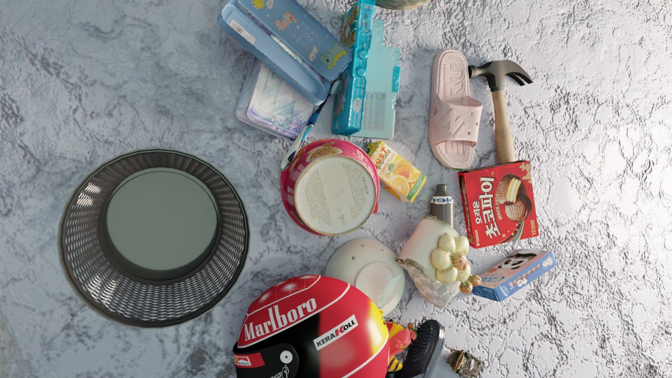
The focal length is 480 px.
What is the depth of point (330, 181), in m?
0.785
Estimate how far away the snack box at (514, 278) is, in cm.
96.3
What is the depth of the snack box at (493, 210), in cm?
96.0
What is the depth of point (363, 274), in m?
0.836
